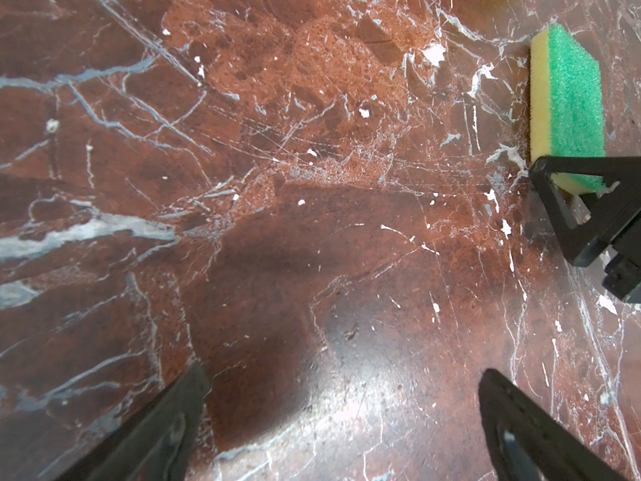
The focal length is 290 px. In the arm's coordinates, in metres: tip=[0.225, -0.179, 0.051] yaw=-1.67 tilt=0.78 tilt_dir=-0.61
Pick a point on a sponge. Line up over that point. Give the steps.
Sponge: at (565, 72)
Going straight down, the gripper lands at: (299, 357)
Gap right in the picture ≈ 0.207 m
Gap up in the picture ≈ 0.183 m
Picture right, in the arm's axes = (cos(yaw), sin(yaw)) = (cos(-1.67), sin(-1.67)) = (-0.099, -0.995)
Picture up, in the arm's axes = (-sin(yaw), cos(yaw)) = (0.995, -0.099)
Move = gap right × picture right + gap up × picture up = 0.207 × (-0.099, -0.995) + 0.183 × (0.995, -0.099) = (0.162, -0.224) m
Target = tip + move = (0.225, -0.179) + (0.162, -0.224) = (0.387, -0.403) m
Distance to move = √(0.162² + (-0.224)²) = 0.276 m
Lined up already (within 0.02 m)? 0.276 ≥ 0.02, so no
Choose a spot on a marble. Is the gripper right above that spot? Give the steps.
Marble: at (228, 154)
Going straight down, the gripper lands at: (299, 357)
Gap right in the picture ≈ -0.037 m
Gap up in the picture ≈ 0.085 m
Picture right, in the arm's axes = (cos(yaw), sin(yaw)) = (cos(-1.67), sin(-1.67)) = (-0.099, -0.995)
Picture up, in the arm's axes = (-sin(yaw), cos(yaw)) = (0.995, -0.099)
Move = gap right × picture right + gap up × picture up = -0.037 × (-0.099, -0.995) + 0.085 × (0.995, -0.099) = (0.088, 0.028) m
Target = tip + move = (0.225, -0.179) + (0.088, 0.028) = (0.313, -0.151) m
Distance to move = √(0.088² + 0.028²) = 0.092 m
Lined up (within 0.02 m)? 0.092 ≥ 0.02, so no
